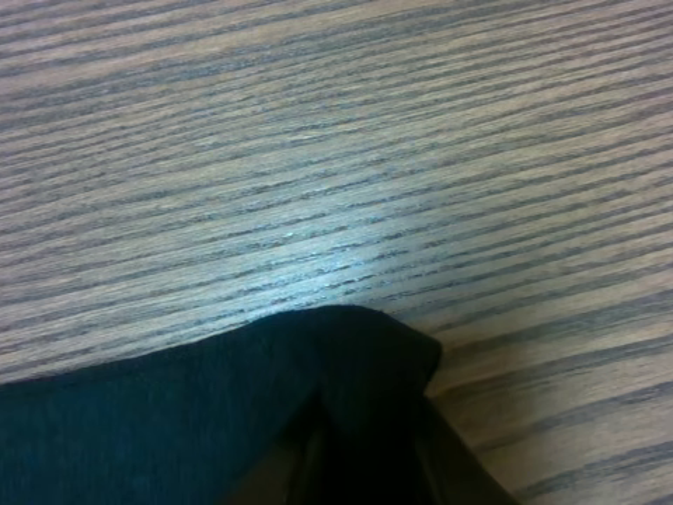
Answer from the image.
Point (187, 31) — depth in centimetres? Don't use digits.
Twelve centimetres.
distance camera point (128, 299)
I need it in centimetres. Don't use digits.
Eleven centimetres.
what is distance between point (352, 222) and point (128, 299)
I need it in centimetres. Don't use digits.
Six centimetres.
